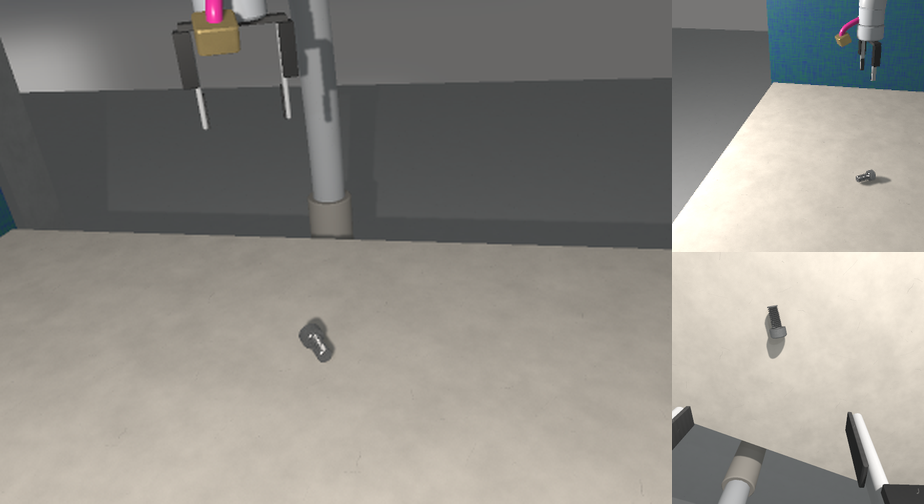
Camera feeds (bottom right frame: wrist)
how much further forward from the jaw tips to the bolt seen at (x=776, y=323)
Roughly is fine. About 29 cm.
